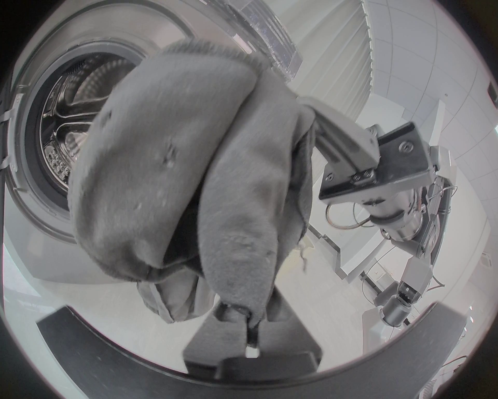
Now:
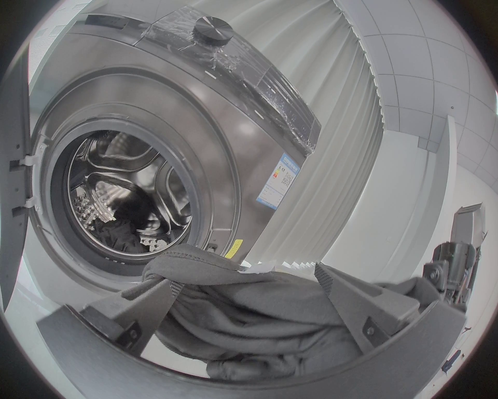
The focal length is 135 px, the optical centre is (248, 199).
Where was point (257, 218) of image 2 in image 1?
hidden
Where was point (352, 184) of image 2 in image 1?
hidden
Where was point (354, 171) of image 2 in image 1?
hidden
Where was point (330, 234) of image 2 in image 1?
hidden
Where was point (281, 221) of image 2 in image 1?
hidden
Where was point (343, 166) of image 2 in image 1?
hidden
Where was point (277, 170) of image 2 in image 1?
hidden
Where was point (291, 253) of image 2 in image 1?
hidden
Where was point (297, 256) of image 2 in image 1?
hidden
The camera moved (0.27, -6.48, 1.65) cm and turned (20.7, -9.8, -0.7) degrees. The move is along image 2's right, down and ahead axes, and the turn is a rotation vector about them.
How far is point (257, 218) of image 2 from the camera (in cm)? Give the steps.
In image 1: hidden, so can't triangulate
Depth by eye ≈ 28.4 cm
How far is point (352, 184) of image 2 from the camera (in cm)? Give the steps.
In image 1: hidden, so can't triangulate
Depth by eye ≈ 148.4 cm
